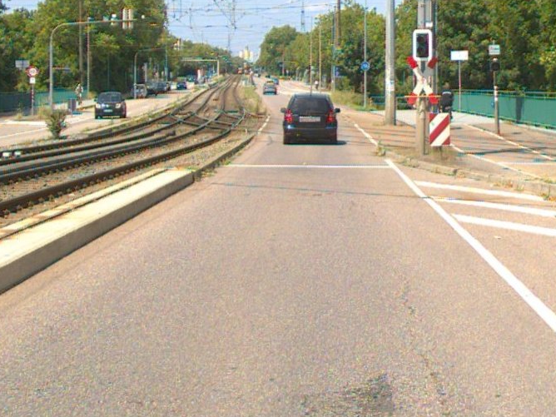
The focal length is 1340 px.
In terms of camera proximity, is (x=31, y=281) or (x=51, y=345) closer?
(x=51, y=345)

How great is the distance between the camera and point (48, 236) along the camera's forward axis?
43.9ft

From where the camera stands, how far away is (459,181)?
2634cm

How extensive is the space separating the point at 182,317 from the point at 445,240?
5961 mm

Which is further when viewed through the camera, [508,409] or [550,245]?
[550,245]

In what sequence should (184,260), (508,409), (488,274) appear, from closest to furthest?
1. (508,409)
2. (488,274)
3. (184,260)

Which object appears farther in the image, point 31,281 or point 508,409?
point 31,281

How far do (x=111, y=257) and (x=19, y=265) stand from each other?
5.78 feet

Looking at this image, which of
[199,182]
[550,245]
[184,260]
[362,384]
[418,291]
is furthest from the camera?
[199,182]

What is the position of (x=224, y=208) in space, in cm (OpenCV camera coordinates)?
(-77, 0, 1948)

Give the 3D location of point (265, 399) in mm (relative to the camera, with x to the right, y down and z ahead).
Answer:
(-59, 929, 6968)

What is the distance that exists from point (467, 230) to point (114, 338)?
8171 mm

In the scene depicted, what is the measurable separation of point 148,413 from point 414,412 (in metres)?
1.35

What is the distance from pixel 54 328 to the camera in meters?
9.35

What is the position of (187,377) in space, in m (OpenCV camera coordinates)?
(-0.50, 0.90, 7.66)

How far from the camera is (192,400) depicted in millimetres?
7097

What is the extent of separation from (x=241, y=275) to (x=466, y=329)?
10.5ft

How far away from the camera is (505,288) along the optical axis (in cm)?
1117

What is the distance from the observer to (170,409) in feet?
22.5

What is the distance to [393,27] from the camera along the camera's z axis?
2348 inches

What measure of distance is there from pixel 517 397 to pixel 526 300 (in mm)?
3703

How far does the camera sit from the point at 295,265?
12857 millimetres

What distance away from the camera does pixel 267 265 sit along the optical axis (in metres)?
12.9
